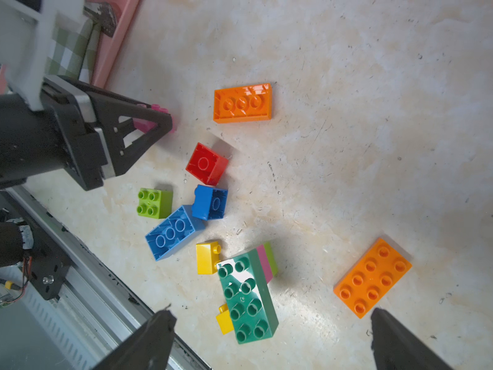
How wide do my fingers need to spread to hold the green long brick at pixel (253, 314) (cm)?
3.5cm
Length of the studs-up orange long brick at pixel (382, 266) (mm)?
62mm
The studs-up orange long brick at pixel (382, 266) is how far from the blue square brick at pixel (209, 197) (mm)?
169mm
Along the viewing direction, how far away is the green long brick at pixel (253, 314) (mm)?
161mm
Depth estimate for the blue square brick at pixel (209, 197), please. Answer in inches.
8.1in
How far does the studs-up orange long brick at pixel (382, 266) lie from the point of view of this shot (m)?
0.179m
